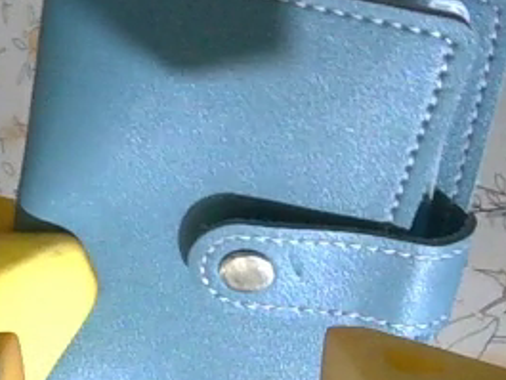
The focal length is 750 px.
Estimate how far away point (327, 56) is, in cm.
11.7
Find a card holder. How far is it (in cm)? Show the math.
Location: (258, 130)
Edge pixels: (22, 177), (466, 242)
Apparent size = sqrt((466 - 22)^2 + (242 - 177)^2) = 449 px
Physical size ≈ 7.8 cm
Distance from the camera = focal length * physical size / apparent size = 750 * 7.8 / 449 = 13.0 cm
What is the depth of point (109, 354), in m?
0.144
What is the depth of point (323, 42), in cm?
11.6
